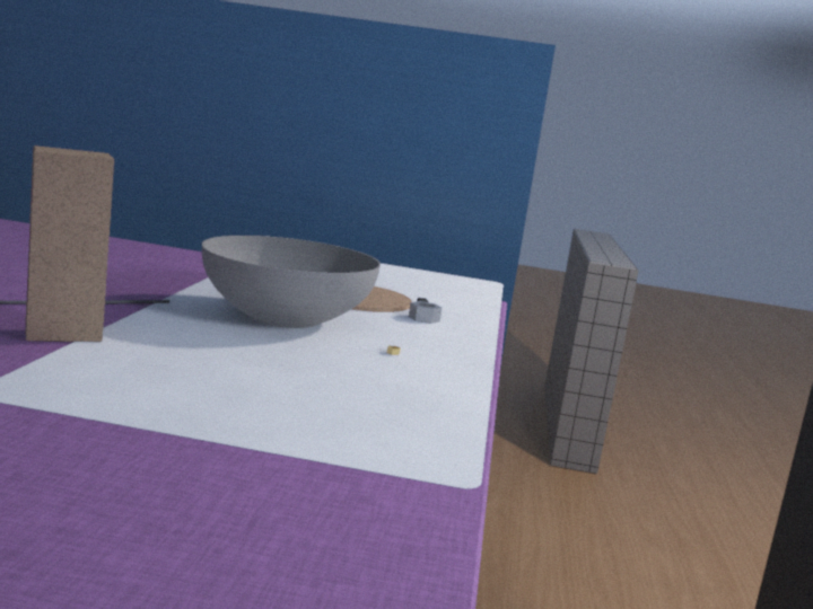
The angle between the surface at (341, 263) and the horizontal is 75°.
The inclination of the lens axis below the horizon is 13°.
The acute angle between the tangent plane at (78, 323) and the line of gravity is 0°.
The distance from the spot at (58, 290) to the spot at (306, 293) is 17.3cm.
